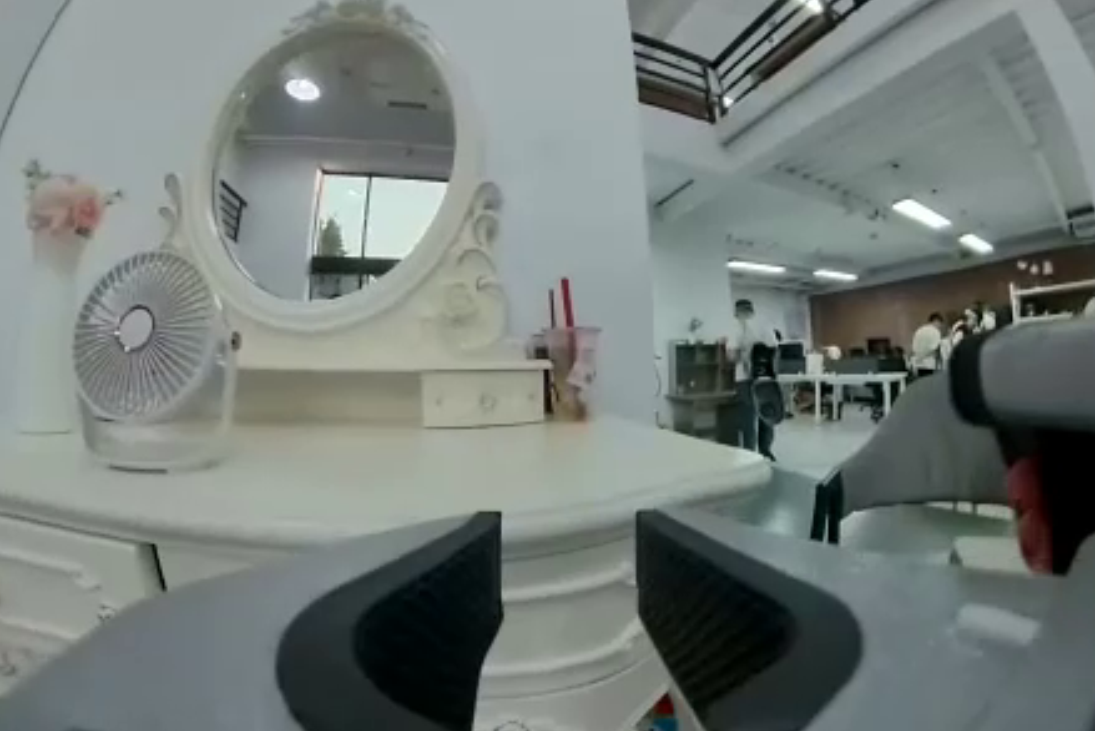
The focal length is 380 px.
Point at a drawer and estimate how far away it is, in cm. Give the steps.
Location: (460, 400)
Edges: (422, 400), (542, 396)
Apparent size = √((542 - 422)² + (400 - 396)²) = 120 px
Actual size ≈ 16.7 cm
Distance = focal length × actual size / apparent size = 380 × 16.7 / 120 = 52.9 cm
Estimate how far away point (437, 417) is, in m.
0.489
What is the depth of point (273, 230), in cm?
55.5
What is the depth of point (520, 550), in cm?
21.3
